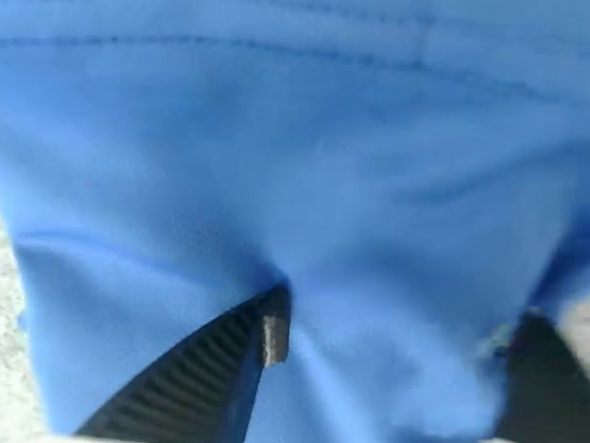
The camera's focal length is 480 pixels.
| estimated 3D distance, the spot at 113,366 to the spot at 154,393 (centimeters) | 4.1 |
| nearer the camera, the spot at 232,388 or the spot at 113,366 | spot at 232,388 |
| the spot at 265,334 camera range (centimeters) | 11.6 |
